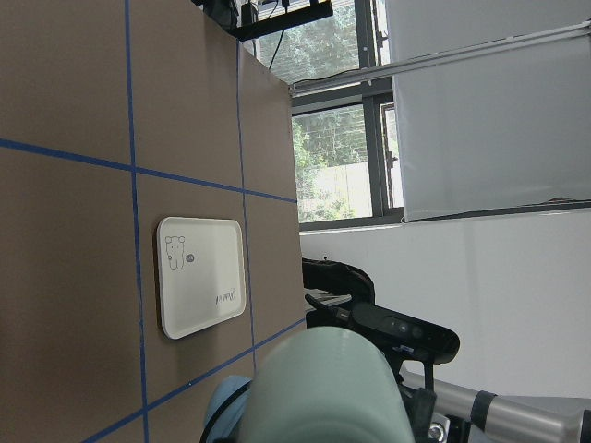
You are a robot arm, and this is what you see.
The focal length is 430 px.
Depth reading at pixel (217,231)? Reply in plain English. Answer: The estimated depth of pixel (217,231) from the camera is 952 mm.
What depth does the camera see pixel (63,46) at? Reply in plain English. Answer: Along the camera's viewing axis, pixel (63,46) is 603 mm out.
Tell me how far into the scene pixel (460,53) sits, measured from the camera. Reply in plain English. Answer: The estimated depth of pixel (460,53) from the camera is 1280 mm.
Compared with pixel (285,160), is pixel (190,400) farther from the camera? (yes/no) Answer: No
Report the depth value at pixel (503,122). Reply in plain English. Answer: Pixel (503,122) lies at roughly 2416 mm from the camera.
From where this photo was taken, how far away is pixel (29,202)? Reply in plain English. Answer: The estimated depth of pixel (29,202) from the camera is 537 mm.
